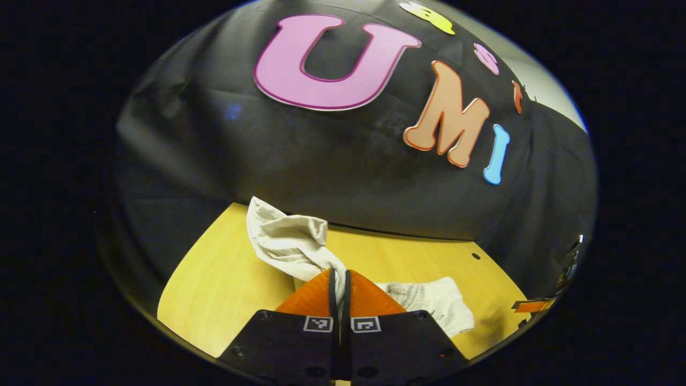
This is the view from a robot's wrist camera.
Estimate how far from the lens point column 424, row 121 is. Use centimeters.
Approximately 34.8cm

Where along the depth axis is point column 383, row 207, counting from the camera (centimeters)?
Approximately 47.5cm

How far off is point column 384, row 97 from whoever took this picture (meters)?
Approximately 0.306m

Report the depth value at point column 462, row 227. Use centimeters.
Approximately 59.8cm

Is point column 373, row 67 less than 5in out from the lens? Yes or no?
No

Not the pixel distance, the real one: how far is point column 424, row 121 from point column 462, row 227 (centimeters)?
Approximately 54.0cm

